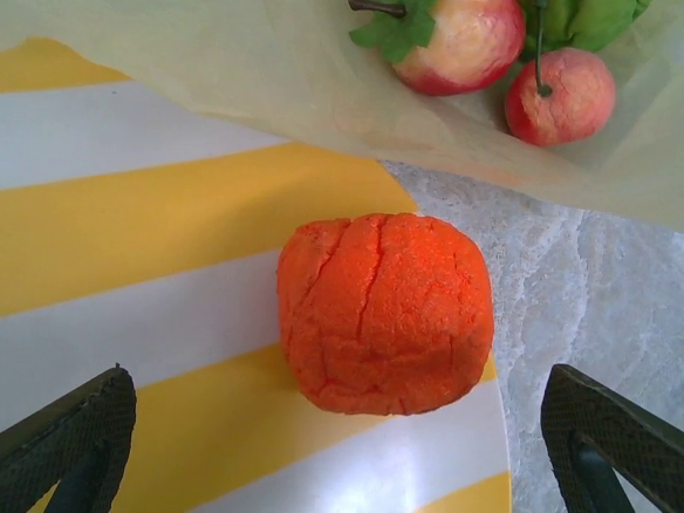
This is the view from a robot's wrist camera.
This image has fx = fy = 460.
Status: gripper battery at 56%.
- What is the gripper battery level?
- The gripper battery is at 56%.
- Which direction and how far sideways to align the fingertips with the spot at (100, 232)?
- Something like 6.9 cm left.
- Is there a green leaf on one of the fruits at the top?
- Yes, one of the fruits at the top has a green leaf.
- How far away along the pointing direction is the spot at (100, 232) from the gripper fingertips?
- Approx. 4.8 cm.
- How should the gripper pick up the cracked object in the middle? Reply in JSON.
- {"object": "cracked orange object", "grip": "close the jaws gently on opposite sides", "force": "low", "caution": "the surface is cracked, so avoid squeezing hard"}
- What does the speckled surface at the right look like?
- Grey, stone-like surface
